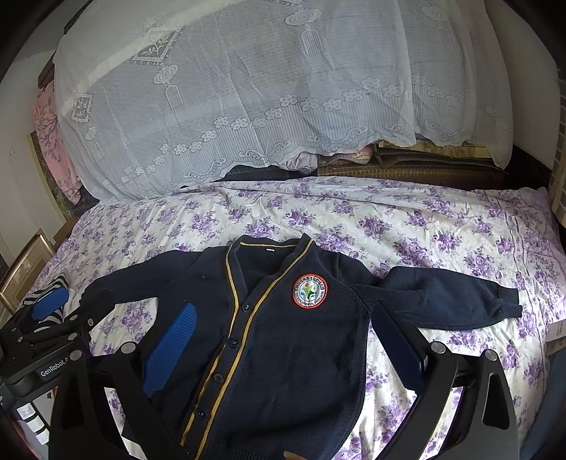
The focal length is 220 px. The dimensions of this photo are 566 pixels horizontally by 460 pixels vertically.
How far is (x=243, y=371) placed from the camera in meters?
0.226

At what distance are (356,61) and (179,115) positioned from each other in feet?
1.775

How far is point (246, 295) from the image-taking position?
31.4 centimetres

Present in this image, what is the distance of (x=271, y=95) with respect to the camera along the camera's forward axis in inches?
19.90

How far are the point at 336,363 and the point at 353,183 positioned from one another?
1.279ft

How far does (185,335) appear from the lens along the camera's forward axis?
3.48 inches

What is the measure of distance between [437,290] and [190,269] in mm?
413

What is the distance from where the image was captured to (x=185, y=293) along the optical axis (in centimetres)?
33.3

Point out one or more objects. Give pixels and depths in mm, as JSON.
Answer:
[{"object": "cardigan", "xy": [293, 354], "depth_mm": 241}]

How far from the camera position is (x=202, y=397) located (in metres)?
0.196

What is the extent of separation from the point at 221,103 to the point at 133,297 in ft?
1.840

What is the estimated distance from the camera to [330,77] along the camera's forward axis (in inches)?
17.06

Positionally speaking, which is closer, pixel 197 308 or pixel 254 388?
pixel 254 388

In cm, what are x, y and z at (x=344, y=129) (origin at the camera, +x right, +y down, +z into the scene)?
(15.8, -29.9, 51.5)

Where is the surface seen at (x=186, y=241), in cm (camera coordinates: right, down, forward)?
(-22.5, 0.1, 46.3)

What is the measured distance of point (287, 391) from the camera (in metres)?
0.204

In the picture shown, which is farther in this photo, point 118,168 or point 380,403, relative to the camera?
point 118,168

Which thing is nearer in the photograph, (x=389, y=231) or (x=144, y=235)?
(x=389, y=231)
